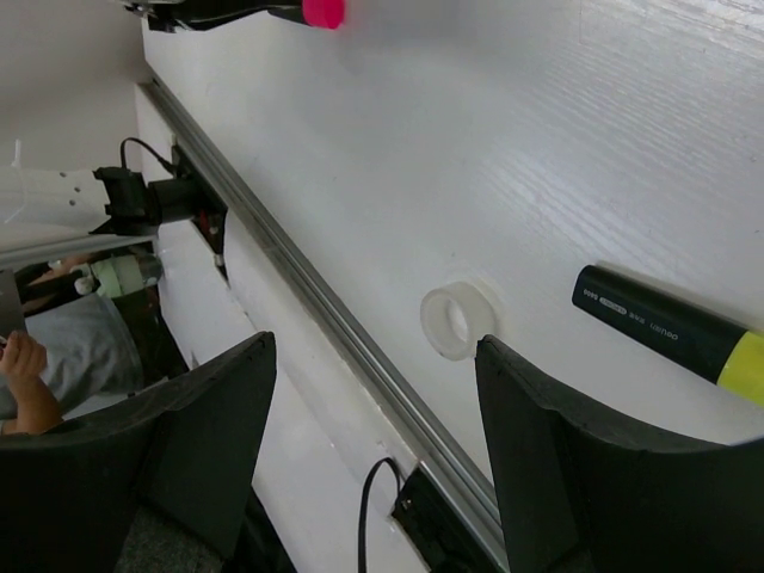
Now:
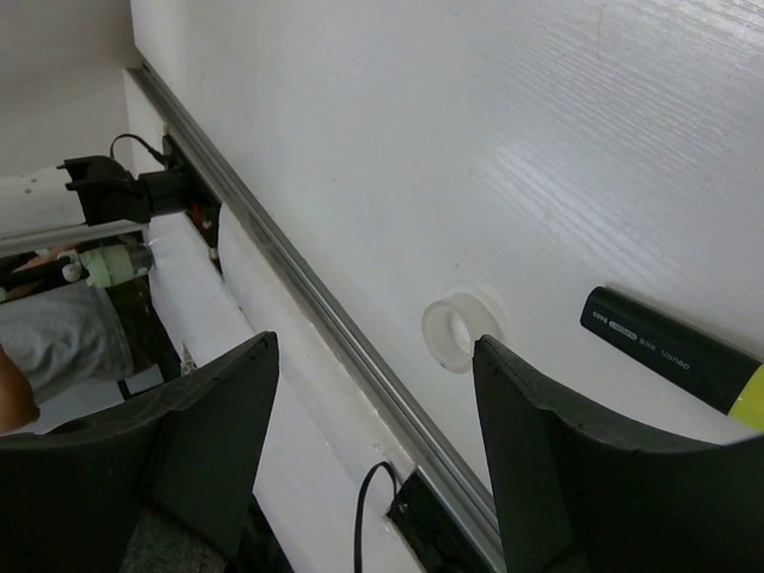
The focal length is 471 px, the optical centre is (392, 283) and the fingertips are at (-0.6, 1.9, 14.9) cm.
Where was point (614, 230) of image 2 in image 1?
[602, 209]
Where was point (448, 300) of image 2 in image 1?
[445, 288]
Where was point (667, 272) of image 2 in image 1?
[655, 247]
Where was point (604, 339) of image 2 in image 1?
[595, 316]
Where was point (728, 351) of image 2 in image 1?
[715, 320]
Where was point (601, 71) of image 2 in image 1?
[584, 53]
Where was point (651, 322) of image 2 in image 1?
[640, 296]
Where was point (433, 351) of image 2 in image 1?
[432, 340]
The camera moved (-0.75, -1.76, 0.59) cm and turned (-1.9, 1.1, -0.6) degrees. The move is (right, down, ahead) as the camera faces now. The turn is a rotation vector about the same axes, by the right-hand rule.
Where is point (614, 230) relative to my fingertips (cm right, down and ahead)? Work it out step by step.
Match in image 1: (602, 209)
Lens distortion: small
With the camera's turn undone = (602, 209) rotated by (1.9, -1.1, 0.6) degrees = (593, 196)
Disparity in y = 196 − 230 = -34 px
Pixels from centre = 196 − 283 = -87 px
Depth = (focal length × move down − pixels from centre × move ahead) / disparity = (471 × (-1.76) − (-87) × 0.59) / (-34) = (-828.96 − (-51.33)) / (-34) = -777.63 / (-34) = 22.9 cm
Right of the camera = (x − centre x) × depth / focal length = (614 − 392) × 22.9 / 471 = 10.8 cm
Down from the camera = (y − centre y) × depth / focal length = (230 − 283) × 22.9 / 471 = -2.6 cm
Offset = (right, down, depth) − fingertips = (10.8, -2.6, 22.9) − (-0.6, 1.9, 14.9) = (11.4, -4.5, 8.0) cm
Would closing now pinch that exact spot? no
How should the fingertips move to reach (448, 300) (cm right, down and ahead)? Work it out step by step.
Match in image 1: (445, 288)
Lens distortion: small
With the camera's turn undone = (445, 288) rotated by (1.9, -1.1, 0.6) degrees = (436, 273)
Disparity in y = 273 − 300 = -27 px
Pixels from centre = 273 − 283 = -10 px
Depth = (focal length × move down − pixels from centre × move ahead) / disparity = (471 × (-1.76) − (-10) × 0.59) / (-27) = (-828.96 − (-5.9)) / (-27) = -823.06 / (-27) = 30.5 cm
Right of the camera = (x − centre x) × depth / focal length = (448 − 392) × 30.5 / 471 = 3.6 cm
Down from the camera = (y − centre y) × depth / focal length = (300 − 283) × 30.5 / 471 = 1.1 cm
Offset = (right, down, depth) − fingertips = (3.6, 1.1, 30.5) − (-0.6, 1.9, 14.9) = (4.2, -0.8, 15.6) cm
Would closing now pinch that exact spot? no
